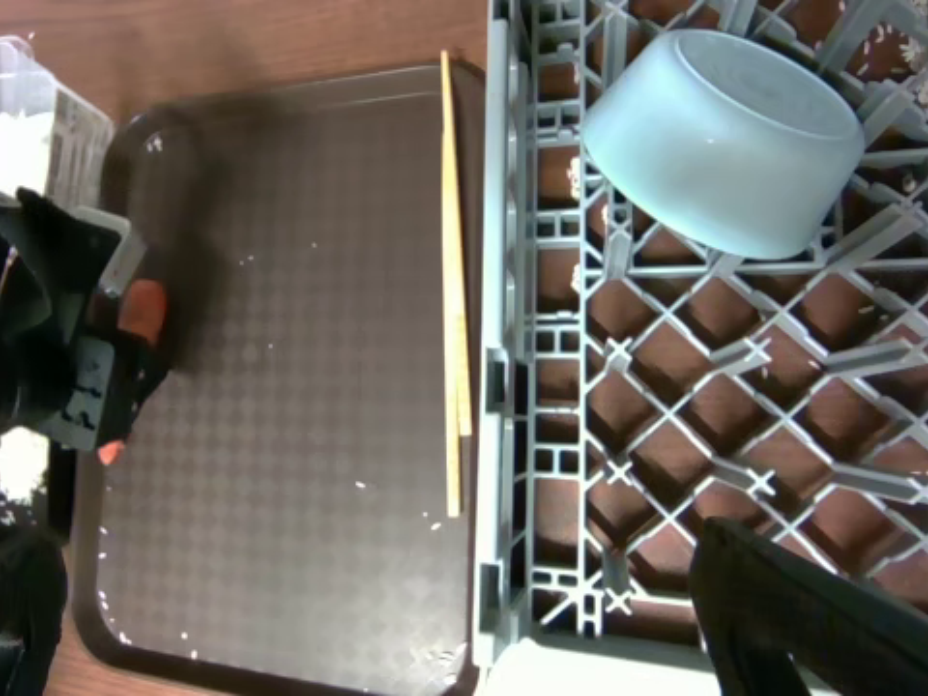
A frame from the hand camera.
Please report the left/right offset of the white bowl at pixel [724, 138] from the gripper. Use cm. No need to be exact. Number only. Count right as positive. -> +14
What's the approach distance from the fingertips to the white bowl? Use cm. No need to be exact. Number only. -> 18
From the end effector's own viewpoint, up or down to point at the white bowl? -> up
